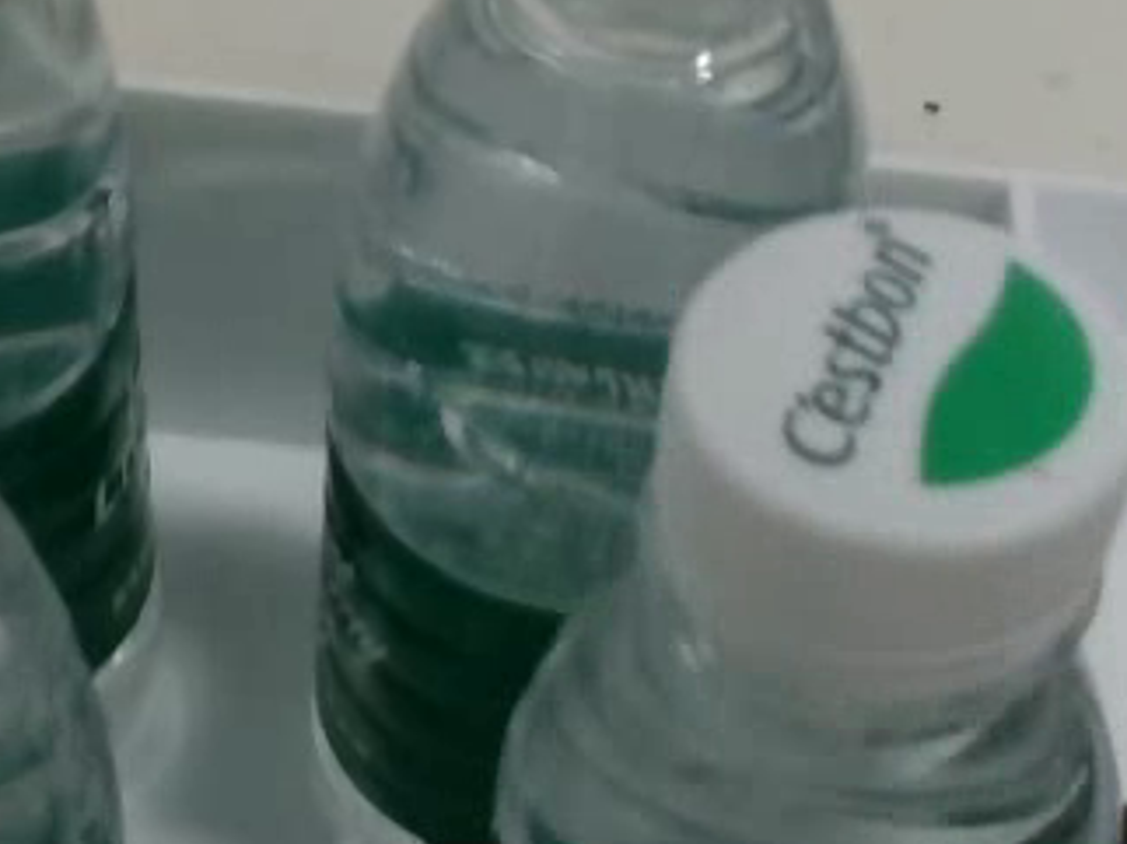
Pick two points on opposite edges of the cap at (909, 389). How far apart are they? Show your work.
Actual span ≈ 3.6 cm
Edges: (858, 697), (938, 217)
Apparent span = √((938 - 858)² + (697 - 217)²) = 487 px
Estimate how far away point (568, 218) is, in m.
0.211
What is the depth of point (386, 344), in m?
0.232
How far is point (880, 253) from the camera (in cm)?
15.2
